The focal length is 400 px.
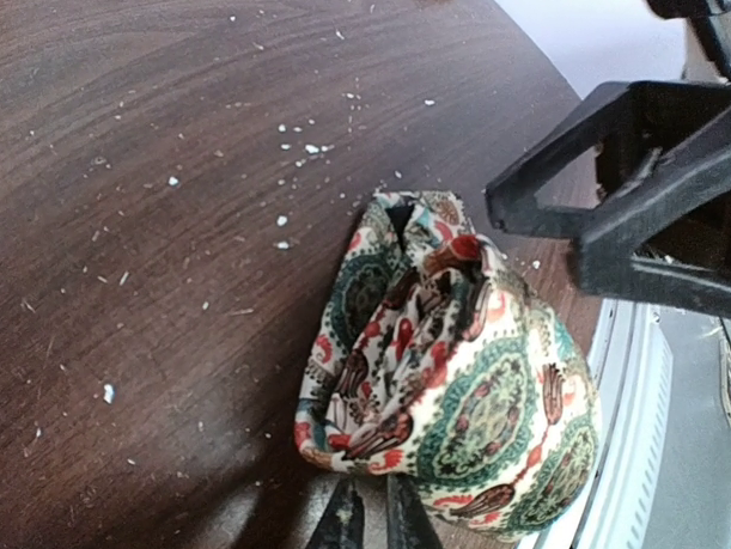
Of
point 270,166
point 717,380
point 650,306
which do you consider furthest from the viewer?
point 717,380

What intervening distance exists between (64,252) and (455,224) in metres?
0.15

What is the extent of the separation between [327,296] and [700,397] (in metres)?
0.45

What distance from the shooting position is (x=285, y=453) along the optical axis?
11.1 cm

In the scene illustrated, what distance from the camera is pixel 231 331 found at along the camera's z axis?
117 mm

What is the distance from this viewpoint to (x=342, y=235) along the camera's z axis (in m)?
0.15

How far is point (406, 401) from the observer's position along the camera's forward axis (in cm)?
8.3

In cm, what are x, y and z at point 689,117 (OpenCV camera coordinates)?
(10.9, -5.4, 9.8)

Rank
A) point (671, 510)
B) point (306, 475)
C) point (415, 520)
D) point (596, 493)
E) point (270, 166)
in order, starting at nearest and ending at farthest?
point (415, 520) → point (306, 475) → point (270, 166) → point (596, 493) → point (671, 510)

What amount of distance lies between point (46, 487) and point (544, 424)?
0.13 metres

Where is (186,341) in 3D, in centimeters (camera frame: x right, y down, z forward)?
(-5.3, 1.9, 10.9)

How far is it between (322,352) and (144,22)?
0.17 metres

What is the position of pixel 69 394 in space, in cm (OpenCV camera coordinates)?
(-8.0, 3.1, 8.5)

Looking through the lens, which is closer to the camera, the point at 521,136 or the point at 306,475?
the point at 306,475

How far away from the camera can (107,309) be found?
3.90 inches

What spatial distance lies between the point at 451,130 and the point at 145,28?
17.7cm

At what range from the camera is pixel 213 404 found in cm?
10.6

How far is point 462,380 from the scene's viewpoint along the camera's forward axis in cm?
8.2

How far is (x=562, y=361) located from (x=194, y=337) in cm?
10.7

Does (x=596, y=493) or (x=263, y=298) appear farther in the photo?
(x=596, y=493)

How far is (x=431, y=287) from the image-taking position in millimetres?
106

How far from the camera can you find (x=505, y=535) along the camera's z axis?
0.309ft

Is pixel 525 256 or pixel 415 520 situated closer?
pixel 415 520
